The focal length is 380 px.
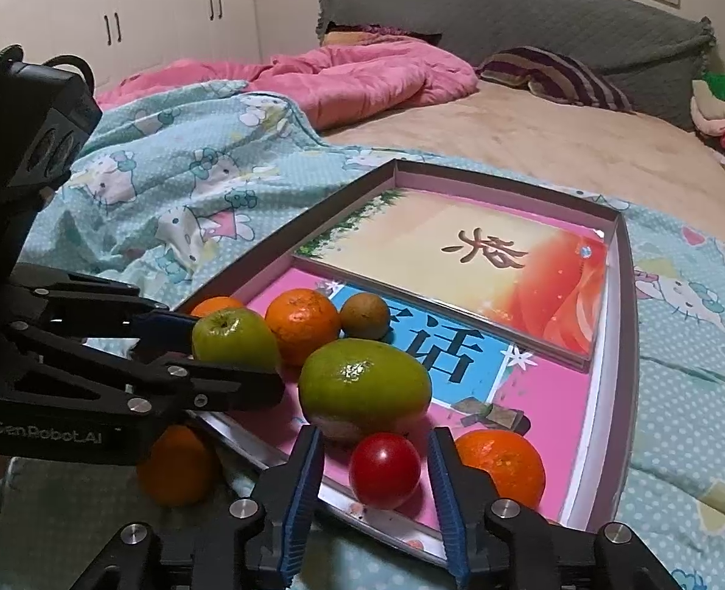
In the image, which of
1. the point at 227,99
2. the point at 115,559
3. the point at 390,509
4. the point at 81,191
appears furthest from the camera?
the point at 227,99

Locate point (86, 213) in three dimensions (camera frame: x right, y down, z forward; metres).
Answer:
(-0.283, -0.093, 0.304)

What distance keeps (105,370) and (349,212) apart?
24.6cm

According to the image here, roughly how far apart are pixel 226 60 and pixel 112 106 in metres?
2.089

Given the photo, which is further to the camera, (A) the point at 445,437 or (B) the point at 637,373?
(B) the point at 637,373

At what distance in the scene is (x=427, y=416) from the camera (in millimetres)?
162

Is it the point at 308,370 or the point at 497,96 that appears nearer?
the point at 308,370

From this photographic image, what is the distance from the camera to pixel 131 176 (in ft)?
1.151

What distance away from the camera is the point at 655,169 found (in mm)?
495

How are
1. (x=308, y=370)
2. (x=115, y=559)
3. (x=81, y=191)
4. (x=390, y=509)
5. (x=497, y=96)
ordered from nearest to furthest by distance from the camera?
(x=115, y=559)
(x=390, y=509)
(x=308, y=370)
(x=81, y=191)
(x=497, y=96)

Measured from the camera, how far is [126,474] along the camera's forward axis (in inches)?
5.66

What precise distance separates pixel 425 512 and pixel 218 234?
0.828 ft

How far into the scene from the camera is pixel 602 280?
22.0 cm

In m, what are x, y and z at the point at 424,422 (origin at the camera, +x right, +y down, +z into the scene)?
(0.028, 0.057, 0.160)

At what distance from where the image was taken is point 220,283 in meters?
0.220

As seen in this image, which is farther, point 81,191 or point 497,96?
point 497,96

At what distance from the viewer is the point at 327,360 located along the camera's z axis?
0.143 m

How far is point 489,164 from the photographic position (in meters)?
0.439

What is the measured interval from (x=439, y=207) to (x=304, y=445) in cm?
25.7

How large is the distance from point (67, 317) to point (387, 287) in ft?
0.586

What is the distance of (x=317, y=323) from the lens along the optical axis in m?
0.180

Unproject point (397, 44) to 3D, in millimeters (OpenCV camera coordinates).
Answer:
(121, -970, 1212)

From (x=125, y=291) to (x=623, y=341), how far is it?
0.861 ft
